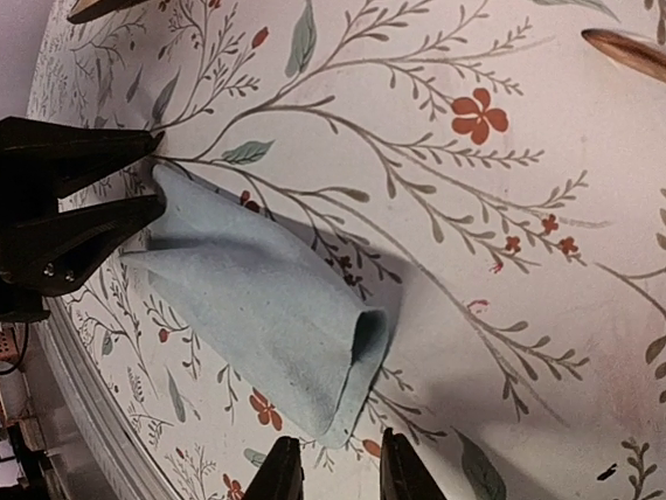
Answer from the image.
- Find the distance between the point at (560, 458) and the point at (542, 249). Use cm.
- 5.3 centimeters.
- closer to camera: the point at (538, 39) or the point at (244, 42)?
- The point at (538, 39).
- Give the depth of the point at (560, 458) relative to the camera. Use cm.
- 7.9 centimeters.
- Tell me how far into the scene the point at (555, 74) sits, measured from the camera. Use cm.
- 7.6 centimeters.
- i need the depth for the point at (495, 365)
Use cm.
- 9.0 centimeters.
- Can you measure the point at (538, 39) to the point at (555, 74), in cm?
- 1.0 centimeters.
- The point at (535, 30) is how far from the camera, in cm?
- 7.7 centimeters.
